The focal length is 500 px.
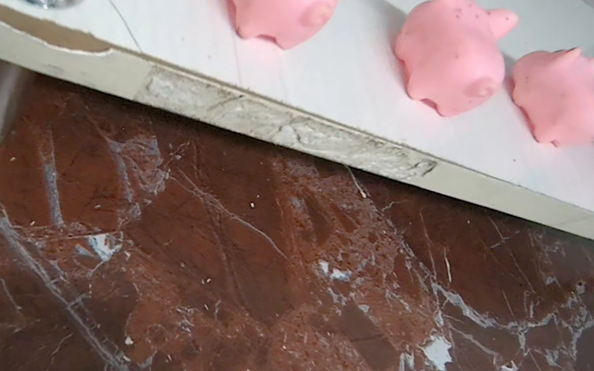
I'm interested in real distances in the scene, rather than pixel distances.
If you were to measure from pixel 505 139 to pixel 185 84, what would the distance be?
159mm

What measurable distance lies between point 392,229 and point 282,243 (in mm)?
81

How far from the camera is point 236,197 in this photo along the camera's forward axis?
0.223 metres

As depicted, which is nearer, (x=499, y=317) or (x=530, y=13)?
(x=499, y=317)

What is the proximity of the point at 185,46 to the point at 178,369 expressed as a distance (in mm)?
99

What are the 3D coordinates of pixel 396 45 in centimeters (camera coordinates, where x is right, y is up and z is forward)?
(3.4, 5.0, 22.1)

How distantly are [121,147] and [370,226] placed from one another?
139 millimetres

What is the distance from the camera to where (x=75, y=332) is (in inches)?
5.74

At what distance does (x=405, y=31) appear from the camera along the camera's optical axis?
0.709ft

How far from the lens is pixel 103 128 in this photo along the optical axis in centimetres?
19.0

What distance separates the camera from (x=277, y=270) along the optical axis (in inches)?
8.67

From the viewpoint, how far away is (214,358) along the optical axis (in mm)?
178

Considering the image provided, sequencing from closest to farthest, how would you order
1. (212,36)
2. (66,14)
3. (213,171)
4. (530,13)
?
(66,14), (212,36), (213,171), (530,13)

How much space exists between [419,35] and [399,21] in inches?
1.27

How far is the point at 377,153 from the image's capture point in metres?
0.192

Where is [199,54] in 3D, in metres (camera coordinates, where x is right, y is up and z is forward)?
(-0.028, 0.035, 0.143)

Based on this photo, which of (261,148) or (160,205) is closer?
(160,205)

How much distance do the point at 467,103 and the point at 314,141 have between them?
2.51 inches

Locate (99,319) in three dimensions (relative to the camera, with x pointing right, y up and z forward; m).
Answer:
(-0.064, -0.041, 0.153)

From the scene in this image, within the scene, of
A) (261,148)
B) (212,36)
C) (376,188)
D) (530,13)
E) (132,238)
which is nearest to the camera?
(212,36)

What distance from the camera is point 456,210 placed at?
342mm

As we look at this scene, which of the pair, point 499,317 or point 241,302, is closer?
point 241,302

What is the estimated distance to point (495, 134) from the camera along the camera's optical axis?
0.248 m
